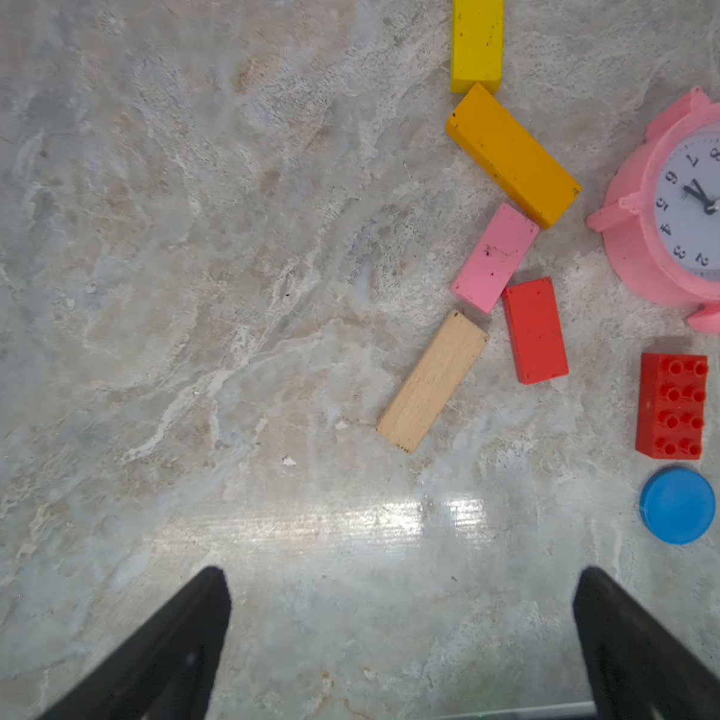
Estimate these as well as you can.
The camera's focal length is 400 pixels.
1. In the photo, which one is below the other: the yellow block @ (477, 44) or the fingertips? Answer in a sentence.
In the photo, the fingertips are below the yellow block @ (477, 44).
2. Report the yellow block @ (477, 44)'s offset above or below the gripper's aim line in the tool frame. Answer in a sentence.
The TCP, moving up or down in the tool frame to center on the yellow block @ (477, 44), needs to go 14.0 centimeters up.
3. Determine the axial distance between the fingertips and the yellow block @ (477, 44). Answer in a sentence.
Depth-wise, along the approach, the yellow block @ (477, 44) lies in front of the fingers by 24.6 centimeters.
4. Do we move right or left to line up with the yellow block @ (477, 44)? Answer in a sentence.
Relative to the gripper, the yellow block @ (477, 44) is on the right.
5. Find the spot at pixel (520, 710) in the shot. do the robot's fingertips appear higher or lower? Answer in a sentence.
The robot's fingertips are higher in the shot.
